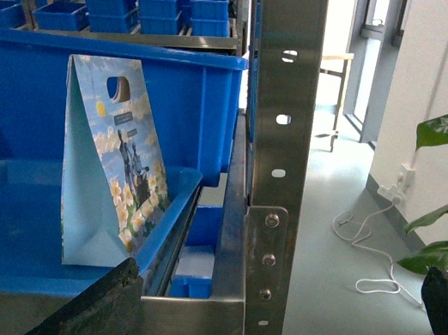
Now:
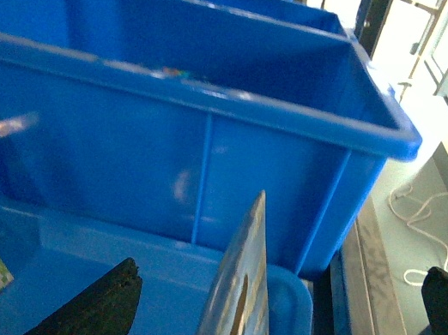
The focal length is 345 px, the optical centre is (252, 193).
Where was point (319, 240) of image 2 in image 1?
[205, 145]
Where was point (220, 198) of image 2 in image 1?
hidden
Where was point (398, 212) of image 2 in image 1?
[343, 235]
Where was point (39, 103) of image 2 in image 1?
[10, 68]
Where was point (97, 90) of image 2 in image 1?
[47, 53]
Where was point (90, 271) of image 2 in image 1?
[46, 190]
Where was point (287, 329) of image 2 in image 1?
[184, 190]
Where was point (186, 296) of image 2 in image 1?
hidden
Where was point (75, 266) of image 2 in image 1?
[35, 189]
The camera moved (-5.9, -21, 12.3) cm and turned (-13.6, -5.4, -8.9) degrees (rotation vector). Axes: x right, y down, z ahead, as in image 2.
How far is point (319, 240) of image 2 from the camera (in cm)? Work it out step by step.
In image 1: (205, 145)
Lens distortion: small
Corrected for the turn = (205, 145) rotated by (13.6, 5.4, 8.9) degrees = (251, 53)
Parallax in y = 53 - 240 = -187 px
Pixels from centre = 53 - 193 = -140 px
Depth = (focal length * move down - pixels from centre * move ahead) / parallax = (345 * (-21) - (-140) * 12.3) / (-187) = (-7245 - (-1722)) / (-187) = -5523 / (-187) = 29.5 cm
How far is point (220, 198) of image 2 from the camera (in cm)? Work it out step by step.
In image 1: hidden, so can't triangulate
Estimated depth: about 27.4 cm
